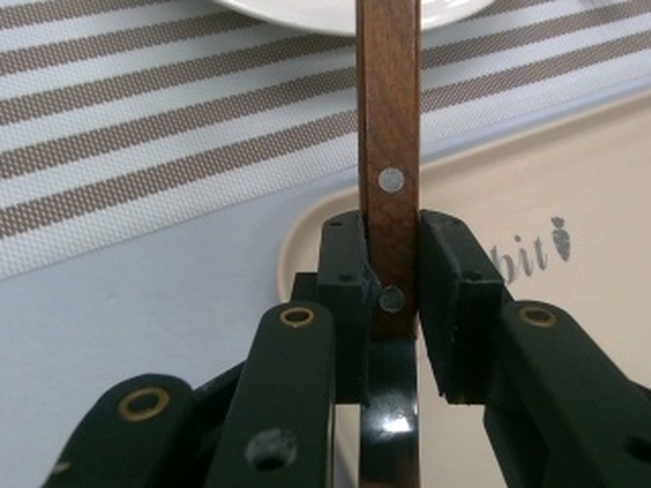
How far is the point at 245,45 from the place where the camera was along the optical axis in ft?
0.662

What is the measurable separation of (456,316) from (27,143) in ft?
0.572

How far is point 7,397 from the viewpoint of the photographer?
0.473 feet

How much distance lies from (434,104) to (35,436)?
20.2 centimetres

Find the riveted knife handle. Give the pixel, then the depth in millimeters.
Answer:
(387, 153), 95 millimeters

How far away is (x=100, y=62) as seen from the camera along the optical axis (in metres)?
0.188

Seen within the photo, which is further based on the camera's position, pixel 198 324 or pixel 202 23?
pixel 202 23

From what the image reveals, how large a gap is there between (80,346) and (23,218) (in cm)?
5.2

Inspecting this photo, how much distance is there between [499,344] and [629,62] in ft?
0.814

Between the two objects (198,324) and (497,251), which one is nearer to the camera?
(198,324)

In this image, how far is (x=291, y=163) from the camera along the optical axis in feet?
0.609

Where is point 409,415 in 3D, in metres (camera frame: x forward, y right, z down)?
(0.097, 0.019, 0.038)

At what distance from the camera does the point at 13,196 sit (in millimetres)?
165

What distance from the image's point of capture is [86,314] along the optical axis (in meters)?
0.155

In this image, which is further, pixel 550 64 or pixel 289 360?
pixel 550 64

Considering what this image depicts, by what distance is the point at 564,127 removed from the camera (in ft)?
0.655

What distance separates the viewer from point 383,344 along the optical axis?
9.8 cm

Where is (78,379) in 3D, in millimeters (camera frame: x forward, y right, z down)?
(149, -81, 45)
